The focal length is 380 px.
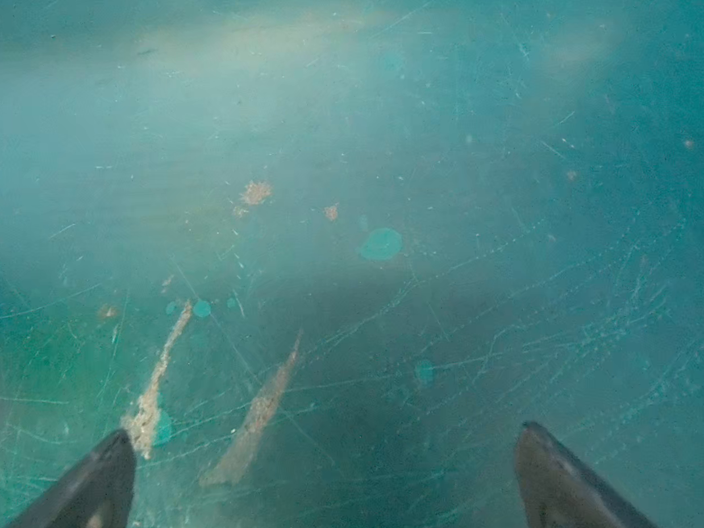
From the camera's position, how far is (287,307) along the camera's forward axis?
0.169 m

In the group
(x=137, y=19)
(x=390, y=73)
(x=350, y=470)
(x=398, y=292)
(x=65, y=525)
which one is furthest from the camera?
(x=137, y=19)

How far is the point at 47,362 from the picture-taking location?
6.35 inches

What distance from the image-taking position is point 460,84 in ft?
0.696

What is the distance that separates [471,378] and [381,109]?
0.442 feet

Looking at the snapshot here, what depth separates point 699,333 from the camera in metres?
0.162

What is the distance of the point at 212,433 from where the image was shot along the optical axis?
0.151m

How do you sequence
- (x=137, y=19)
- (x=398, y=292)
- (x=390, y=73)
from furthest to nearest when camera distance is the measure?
(x=137, y=19) > (x=390, y=73) > (x=398, y=292)

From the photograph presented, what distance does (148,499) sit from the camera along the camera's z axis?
143 mm

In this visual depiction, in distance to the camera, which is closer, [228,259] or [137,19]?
[228,259]

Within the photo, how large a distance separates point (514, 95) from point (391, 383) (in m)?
0.156

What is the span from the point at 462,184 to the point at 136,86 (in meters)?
0.203

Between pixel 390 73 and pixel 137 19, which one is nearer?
pixel 390 73

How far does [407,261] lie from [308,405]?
71 mm

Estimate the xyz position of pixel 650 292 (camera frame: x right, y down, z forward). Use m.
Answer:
(0.119, 0.010, 0.168)

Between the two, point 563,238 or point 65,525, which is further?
point 563,238

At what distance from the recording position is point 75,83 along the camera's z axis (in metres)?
0.223

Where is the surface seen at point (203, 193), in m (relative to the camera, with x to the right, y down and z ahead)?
(-0.078, -0.035, 0.191)

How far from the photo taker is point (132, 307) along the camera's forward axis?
0.557 feet

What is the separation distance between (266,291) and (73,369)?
89mm

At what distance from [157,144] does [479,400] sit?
7.86 inches

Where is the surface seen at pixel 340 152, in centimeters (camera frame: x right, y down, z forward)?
(-0.6, -5.6, 19.8)

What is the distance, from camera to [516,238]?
7.02 inches
